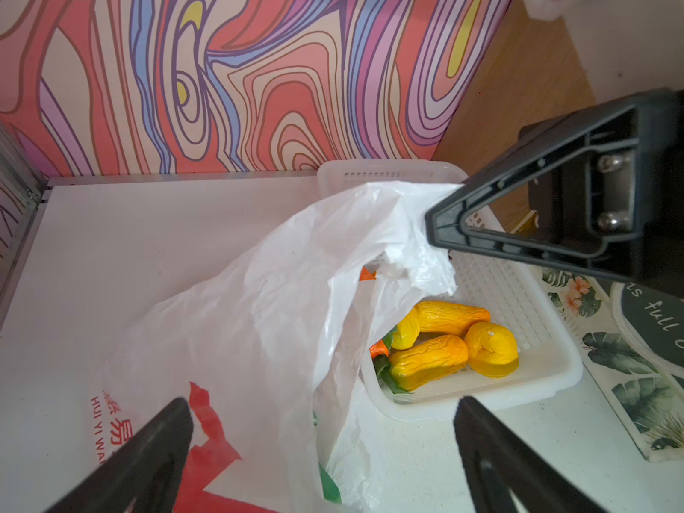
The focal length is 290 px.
**Question:** The point at (121, 156) or the point at (460, 194), farther from camera?
**Answer:** the point at (121, 156)

**Question:** Based on this photo, what's the distance between the point at (121, 156) and the point at (488, 485) in cm?
**Answer:** 63.0 centimeters

**Question:** Which is closer: the point at (250, 65), the point at (488, 485)?
**Answer:** the point at (488, 485)

**Question:** In this picture, how far from the camera is the point at (565, 416) in cm?
**Answer:** 42.4 centimeters

**Question:** At what distance from the camera does the point at (649, 282) appear in cm?
**Answer:** 12.1 centimeters

